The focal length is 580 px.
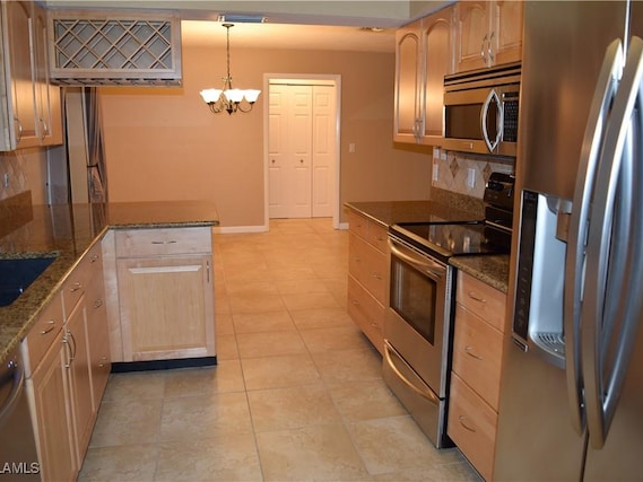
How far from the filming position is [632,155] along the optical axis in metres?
1.13

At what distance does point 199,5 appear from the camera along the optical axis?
320cm

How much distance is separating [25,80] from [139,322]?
4.61 ft

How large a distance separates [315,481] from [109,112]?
5.84 metres

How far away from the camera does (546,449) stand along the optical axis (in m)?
1.55

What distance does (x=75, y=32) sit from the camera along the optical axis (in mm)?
3215

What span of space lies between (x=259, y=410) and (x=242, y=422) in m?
0.15

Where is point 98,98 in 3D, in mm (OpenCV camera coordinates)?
(-1796, -1149, 4654)

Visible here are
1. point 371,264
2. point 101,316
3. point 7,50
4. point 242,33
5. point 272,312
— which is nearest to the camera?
point 7,50

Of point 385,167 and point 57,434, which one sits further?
point 385,167

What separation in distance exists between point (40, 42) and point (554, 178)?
8.96 ft

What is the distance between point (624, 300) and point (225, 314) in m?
3.60

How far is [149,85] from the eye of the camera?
3.58 m

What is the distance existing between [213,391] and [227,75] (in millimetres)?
4991

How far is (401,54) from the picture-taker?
373 centimetres

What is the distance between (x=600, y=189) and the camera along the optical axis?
116 cm

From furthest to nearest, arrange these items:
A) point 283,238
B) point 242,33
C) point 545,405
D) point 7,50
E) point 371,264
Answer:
point 283,238 > point 242,33 > point 371,264 > point 7,50 > point 545,405

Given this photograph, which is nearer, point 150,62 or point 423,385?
point 423,385

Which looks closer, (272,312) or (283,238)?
(272,312)

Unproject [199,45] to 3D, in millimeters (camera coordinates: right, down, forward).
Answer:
(-1480, -2371, 6993)

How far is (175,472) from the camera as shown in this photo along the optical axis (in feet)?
7.95

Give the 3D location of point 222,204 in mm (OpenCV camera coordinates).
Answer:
(-1311, -477, 7598)

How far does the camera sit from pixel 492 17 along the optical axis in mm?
2578
